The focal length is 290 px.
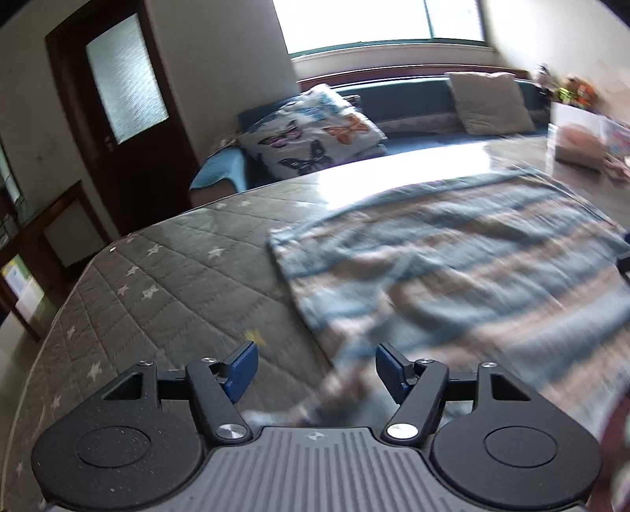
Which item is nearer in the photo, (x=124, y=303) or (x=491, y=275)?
(x=491, y=275)

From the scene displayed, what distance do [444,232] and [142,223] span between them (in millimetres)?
2363

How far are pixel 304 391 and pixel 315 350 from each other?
0.113 ft

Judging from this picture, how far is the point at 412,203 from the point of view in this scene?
337 mm

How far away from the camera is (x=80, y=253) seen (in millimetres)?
1877

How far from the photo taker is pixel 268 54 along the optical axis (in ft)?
4.566

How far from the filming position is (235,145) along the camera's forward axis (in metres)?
1.408

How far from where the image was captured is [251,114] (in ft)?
5.041

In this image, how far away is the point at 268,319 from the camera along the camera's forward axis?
0.806 feet

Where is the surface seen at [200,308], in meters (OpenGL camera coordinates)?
(-0.118, -0.032, -0.275)

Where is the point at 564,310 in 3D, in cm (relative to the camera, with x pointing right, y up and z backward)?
(19.5, -2.7, -17.0)

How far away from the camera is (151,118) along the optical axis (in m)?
1.712

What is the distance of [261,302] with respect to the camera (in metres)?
0.263

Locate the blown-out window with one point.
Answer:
[377, 19]

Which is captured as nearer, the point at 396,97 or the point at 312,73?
the point at 396,97

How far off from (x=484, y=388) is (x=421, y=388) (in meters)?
0.020

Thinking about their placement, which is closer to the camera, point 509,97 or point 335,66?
point 509,97

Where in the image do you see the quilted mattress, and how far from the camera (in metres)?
[157, 275], 0.345 metres

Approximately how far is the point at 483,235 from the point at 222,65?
183.3cm
